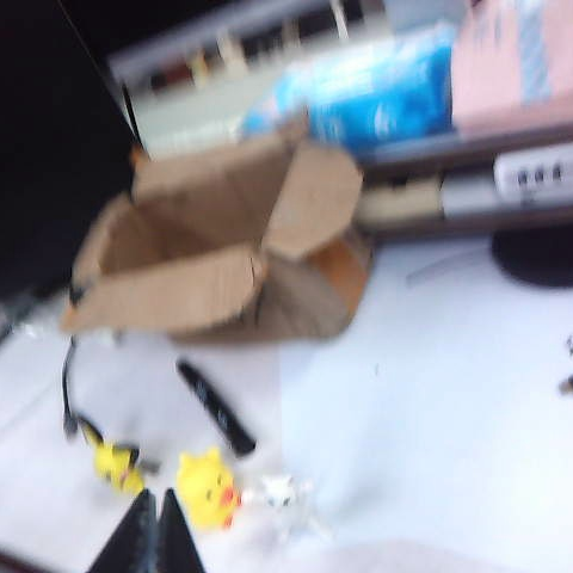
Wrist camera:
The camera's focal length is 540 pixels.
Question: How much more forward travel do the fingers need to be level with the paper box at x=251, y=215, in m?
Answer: Roughly 0.400 m.

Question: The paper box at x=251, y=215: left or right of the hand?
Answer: Right.

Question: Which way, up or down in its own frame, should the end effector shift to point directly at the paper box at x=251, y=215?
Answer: Down.

